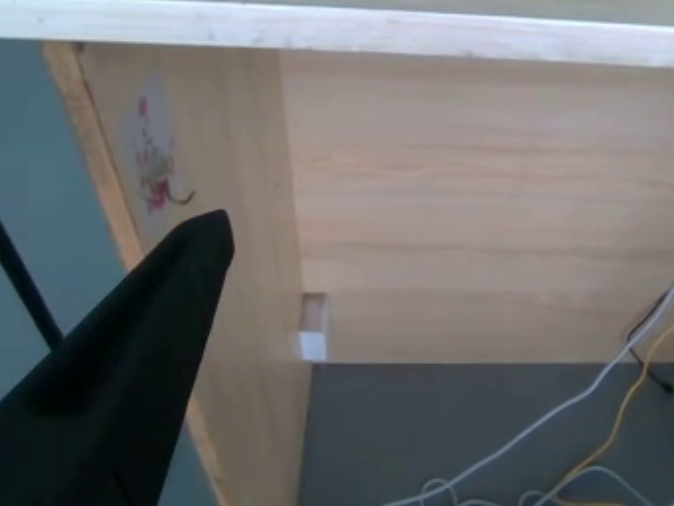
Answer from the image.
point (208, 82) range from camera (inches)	20.4
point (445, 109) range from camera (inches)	33.9
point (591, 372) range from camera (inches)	48.3
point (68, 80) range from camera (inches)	12.5
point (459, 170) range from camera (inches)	36.6
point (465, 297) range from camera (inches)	44.4
